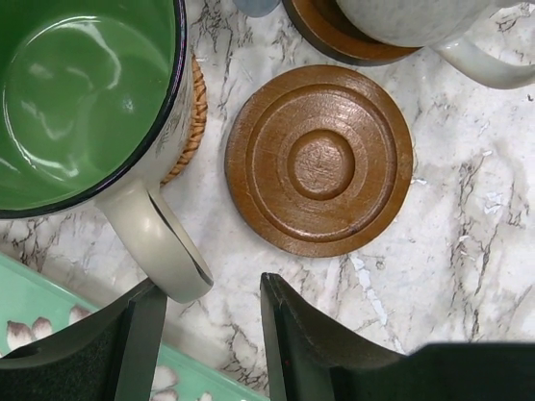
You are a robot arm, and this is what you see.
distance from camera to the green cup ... 17 centimeters.
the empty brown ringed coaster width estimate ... 11 centimeters.
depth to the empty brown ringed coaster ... 22 centimeters.
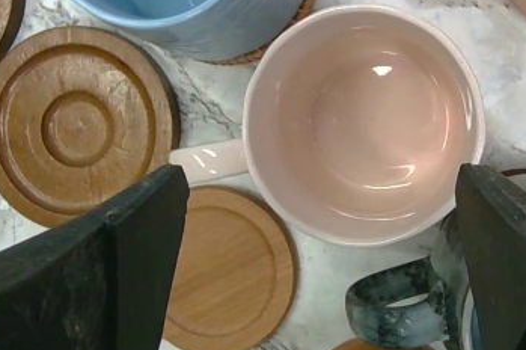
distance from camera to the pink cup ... 30 centimeters.
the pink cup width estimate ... 9 centimeters.
